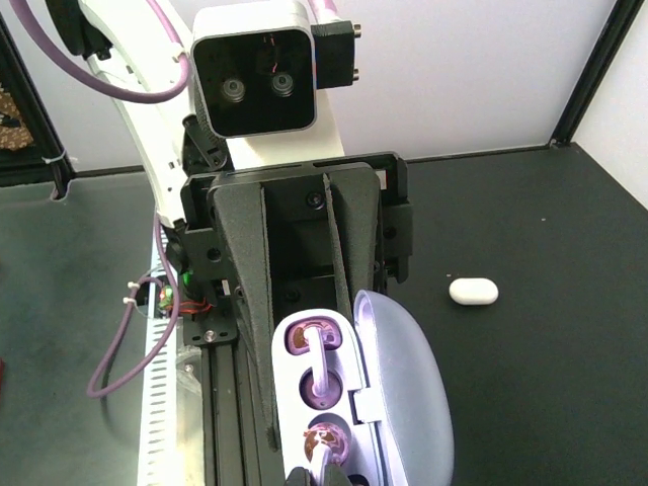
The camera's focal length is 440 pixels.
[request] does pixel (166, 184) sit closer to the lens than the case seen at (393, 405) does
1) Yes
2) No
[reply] 2) No
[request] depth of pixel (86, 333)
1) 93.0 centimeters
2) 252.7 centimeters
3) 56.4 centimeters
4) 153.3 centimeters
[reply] 3) 56.4 centimeters
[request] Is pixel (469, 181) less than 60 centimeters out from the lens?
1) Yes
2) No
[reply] 2) No
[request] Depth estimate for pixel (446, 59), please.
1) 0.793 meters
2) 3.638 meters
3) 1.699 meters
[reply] 1) 0.793 meters
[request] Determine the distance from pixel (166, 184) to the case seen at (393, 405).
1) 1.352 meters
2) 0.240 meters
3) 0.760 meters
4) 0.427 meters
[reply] 4) 0.427 meters
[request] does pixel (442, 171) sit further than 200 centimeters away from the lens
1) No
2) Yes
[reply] 1) No
